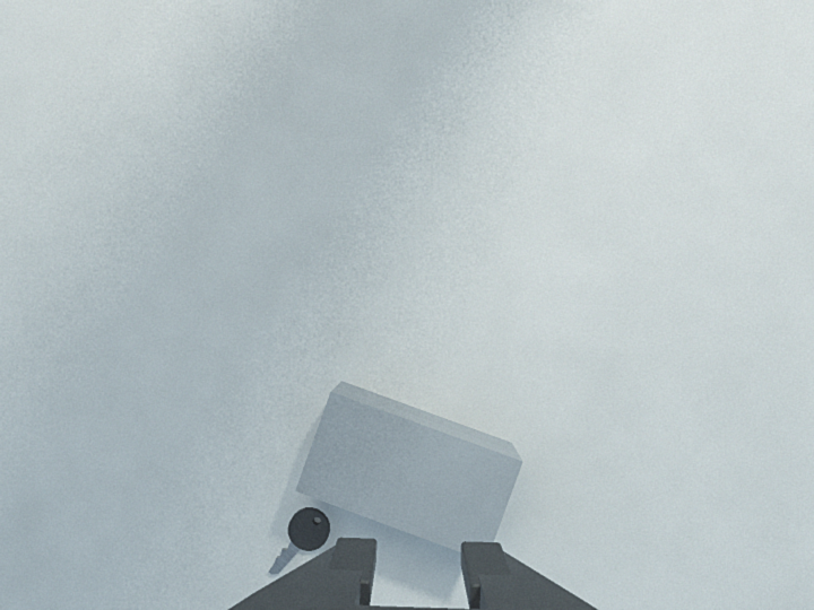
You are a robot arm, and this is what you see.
Relative to the jaws, the side-to-side position of the key is 6 centimeters left.
Aiming the tool tip at the point at (414, 235) without moving forward requires 0 centimeters left and 11 centimeters up.
Measured from the fingertips, the block is 9 centimeters away.
The approach-axis offset between the TCP and the key is 12 centimeters.
In the wrist camera image, the vertical offset of the point at (793, 298) from the gripper's pointing line is 7 centimeters up.
